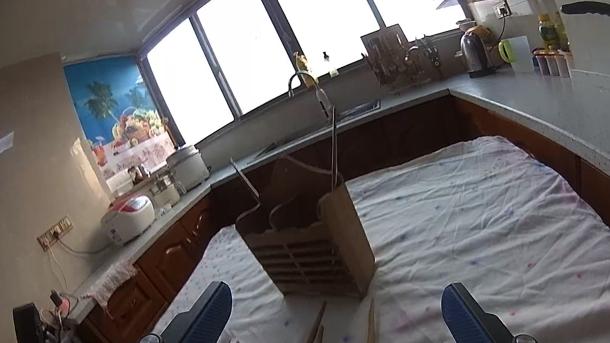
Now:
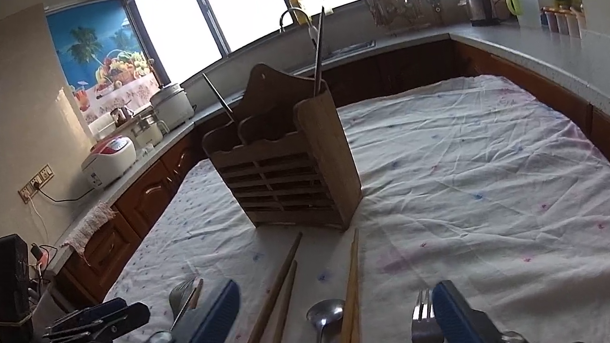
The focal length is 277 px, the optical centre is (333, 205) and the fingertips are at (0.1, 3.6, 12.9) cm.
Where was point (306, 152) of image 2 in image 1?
[328, 239]
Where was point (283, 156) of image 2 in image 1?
[309, 241]
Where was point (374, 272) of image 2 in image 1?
[387, 333]
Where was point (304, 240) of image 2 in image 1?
[328, 308]
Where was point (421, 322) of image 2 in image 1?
out of view
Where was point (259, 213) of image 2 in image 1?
[287, 285]
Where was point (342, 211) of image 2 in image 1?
[359, 283]
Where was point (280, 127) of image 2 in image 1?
[303, 213]
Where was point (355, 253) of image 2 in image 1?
[372, 318]
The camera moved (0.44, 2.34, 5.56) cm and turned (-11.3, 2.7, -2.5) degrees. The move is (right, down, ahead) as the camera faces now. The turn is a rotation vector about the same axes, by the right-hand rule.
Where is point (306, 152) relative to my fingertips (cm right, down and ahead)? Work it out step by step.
In image 1: (328, 239)
Lens distortion: small
Corrected for the turn = (328, 239) rotated by (11.3, -2.7, 2.5) degrees = (315, 184)
Disparity in y = 184 - 152 = 32 px
Pixels from centre = 184 - 205 = -21 px
Depth = (focal length * move down - pixels from centre * move ahead) / disparity = (277 * 2.34 - (-21) * 5.56) / 32 = (648.18 - (-116.76)) / 32 = 764.94 / 32 = 23.9 cm
Right of the camera = (x - centre x) * depth / focal length = (306 - 333) * 23.9 / 277 = -2.3 cm
Down from the camera = (y - centre y) * depth / focal length = (152 - 205) * 23.9 / 277 = -4.6 cm
Offset = (right, down, depth) - fingertips = (-2.3, -4.6, 23.9) - (0.1, 3.6, 12.9) = (-2.4, -8.2, 11.0) cm
Would the fingertips close on that exact spot? no
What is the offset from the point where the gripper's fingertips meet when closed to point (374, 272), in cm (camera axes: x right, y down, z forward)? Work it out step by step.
In image 1: (387, 333)
Lens distortion: too large to triangulate
Depth ≈ 22.1 cm
Right of the camera ≈ 3.3 cm
Down from the camera ≈ 5.5 cm
Offset = (right, down, depth) - fingertips = (3.3, 5.5, 22.1) - (0.1, 3.6, 12.9) = (3.2, 1.9, 9.2) cm
Would the fingertips close on that exact spot? no
